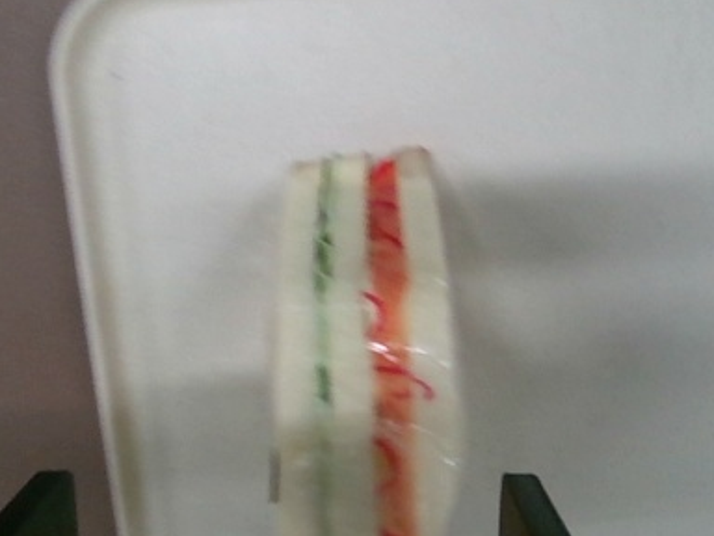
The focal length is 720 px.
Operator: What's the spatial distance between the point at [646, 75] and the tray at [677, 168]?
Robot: Roughly 33 millimeters.
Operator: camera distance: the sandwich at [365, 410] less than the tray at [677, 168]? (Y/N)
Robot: Y.
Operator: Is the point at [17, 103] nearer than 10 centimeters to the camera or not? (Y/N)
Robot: N.
